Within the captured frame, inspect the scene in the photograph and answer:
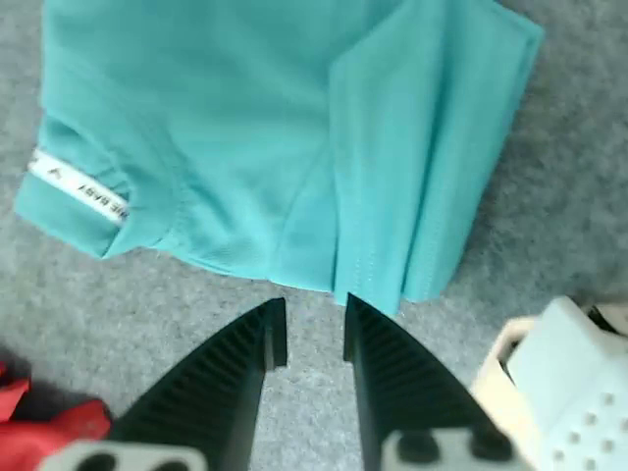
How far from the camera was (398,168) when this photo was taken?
0.18 metres

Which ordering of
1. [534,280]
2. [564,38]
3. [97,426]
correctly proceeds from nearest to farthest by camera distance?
[564,38]
[534,280]
[97,426]

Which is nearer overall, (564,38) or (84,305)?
(564,38)

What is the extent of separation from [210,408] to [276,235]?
114 millimetres

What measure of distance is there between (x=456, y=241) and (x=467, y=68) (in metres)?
0.07

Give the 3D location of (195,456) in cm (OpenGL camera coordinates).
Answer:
(-1.9, -3.7, -7.4)

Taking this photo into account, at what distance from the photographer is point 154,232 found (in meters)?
0.18

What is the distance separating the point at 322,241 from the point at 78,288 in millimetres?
136

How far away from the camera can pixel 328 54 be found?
0.18m

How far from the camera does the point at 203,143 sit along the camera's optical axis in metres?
0.19

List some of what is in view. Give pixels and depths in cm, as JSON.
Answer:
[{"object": "shirt", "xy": [245, 128], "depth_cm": 18.7}, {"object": "neck label", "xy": [79, 187], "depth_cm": 18.1}]

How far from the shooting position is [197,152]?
0.19 m

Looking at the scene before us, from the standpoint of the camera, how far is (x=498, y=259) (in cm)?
20.0

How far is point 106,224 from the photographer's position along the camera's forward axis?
18.5 cm

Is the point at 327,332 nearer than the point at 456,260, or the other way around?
the point at 456,260

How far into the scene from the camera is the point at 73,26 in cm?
17.2

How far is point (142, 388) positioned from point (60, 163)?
141 mm

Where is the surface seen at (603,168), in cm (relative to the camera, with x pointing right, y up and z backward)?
(12.0, 2.8, -18.3)
